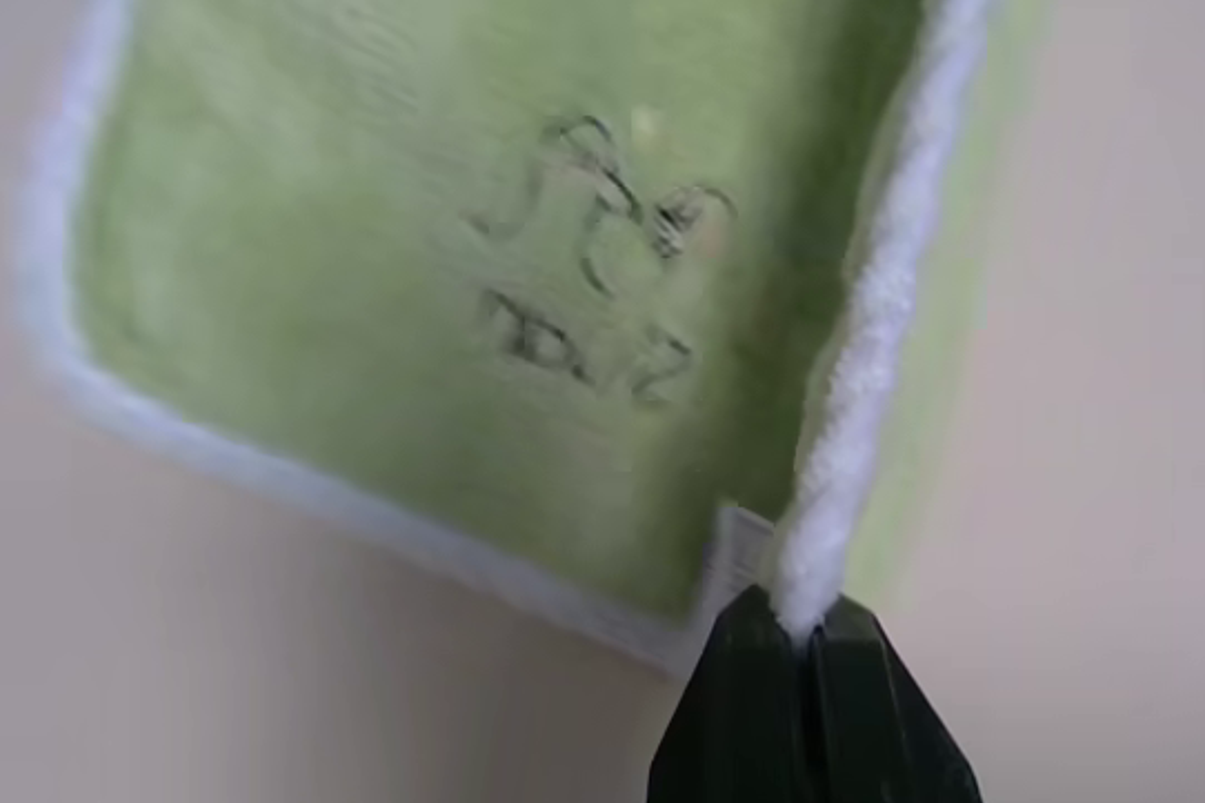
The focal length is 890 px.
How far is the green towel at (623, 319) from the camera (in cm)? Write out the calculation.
Physical span ~ 19.2 cm
Edge pixels: (34, 319), (963, 319)
Apparent span = 963 - 34 = 929 px
Depth = focal length * physical span / apparent span = 890 * 19.2 / 929 = 18.4 cm
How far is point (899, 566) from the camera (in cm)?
18.8
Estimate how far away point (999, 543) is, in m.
0.19
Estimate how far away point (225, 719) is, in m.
0.18
